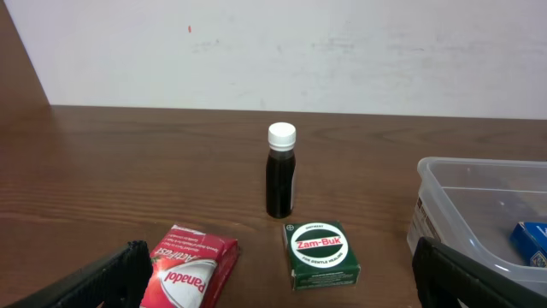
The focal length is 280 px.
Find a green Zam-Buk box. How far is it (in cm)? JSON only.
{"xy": [323, 263], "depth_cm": 25.8}
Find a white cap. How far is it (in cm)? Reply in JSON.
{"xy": [282, 132], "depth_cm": 29.0}
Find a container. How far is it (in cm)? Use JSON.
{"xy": [481, 195], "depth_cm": 28.4}
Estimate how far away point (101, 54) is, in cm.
58.2
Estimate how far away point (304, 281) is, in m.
0.26
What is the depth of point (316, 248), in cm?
27.3
